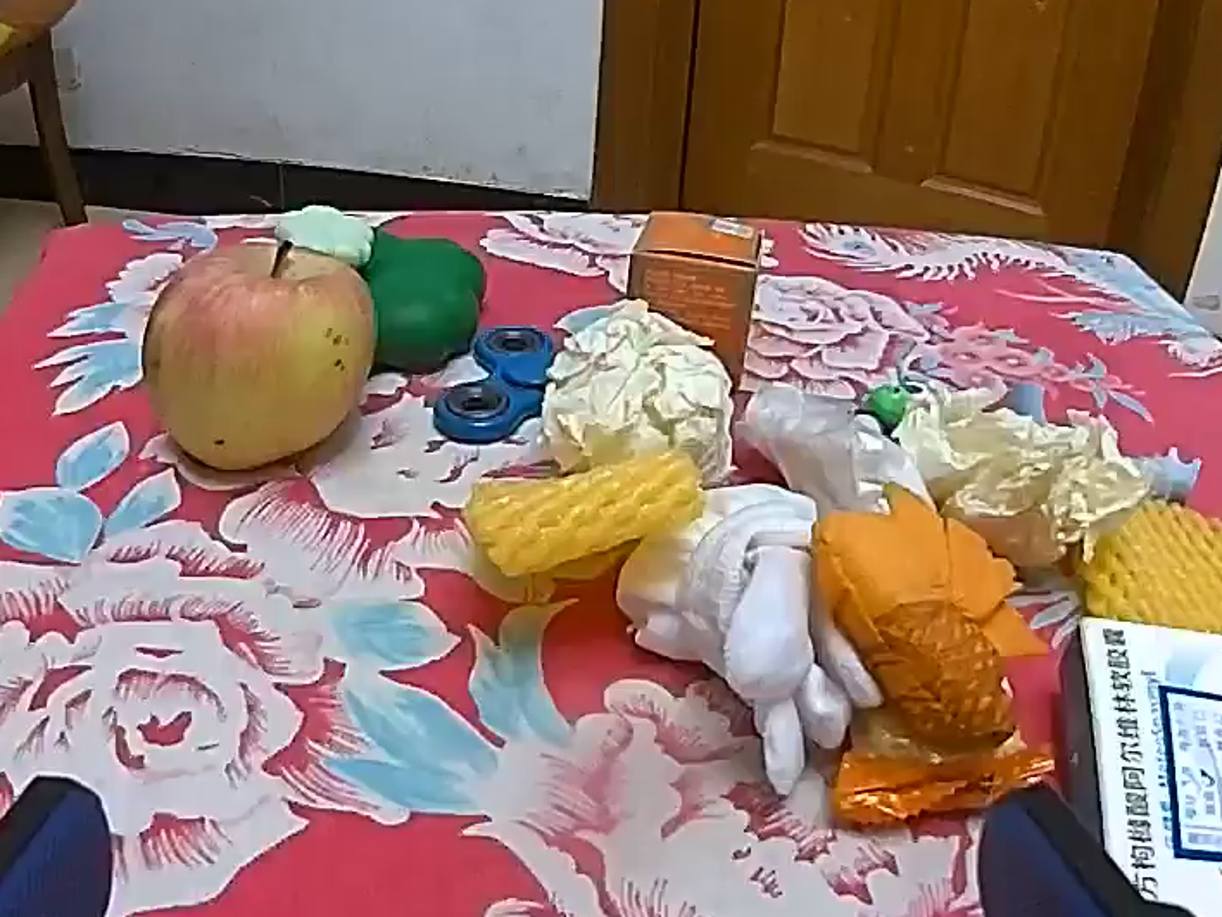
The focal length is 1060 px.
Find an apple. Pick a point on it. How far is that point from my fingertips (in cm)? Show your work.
Where the fingertips would meet: pixel (549, 764), depth ~ 13.1 cm
Apple: pixel (263, 330), depth ~ 29.3 cm
Ahead = object depth - fingertip depth = 29.3 - 13.1 = 16.2 cm
Right of the fingertips ~ -8.2 cm
Down from the fingertips ~ -7.9 cm
Straight-line distance = sqrt(ahead**2 + right**2 + down**2) = sqrt(16.2**2 + (-8.2)**2 + (-7.9)**2) = 19.8 cm
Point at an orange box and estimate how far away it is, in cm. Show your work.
Position in the image: (694, 266)
Opposite edges: (626, 280), (752, 301)
Span in the image = sqrt((752 - 626)**2 + (301 - 280)**2) = 128 px
True span ~ 4.4 cm
Distance = focal length * true span / span in the image = 1060 * 4.4 / 128 = 36.4 cm
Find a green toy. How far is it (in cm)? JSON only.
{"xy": [425, 282], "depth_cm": 38.9}
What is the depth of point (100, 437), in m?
0.341
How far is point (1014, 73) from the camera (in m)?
1.561
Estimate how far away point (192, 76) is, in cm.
178.0
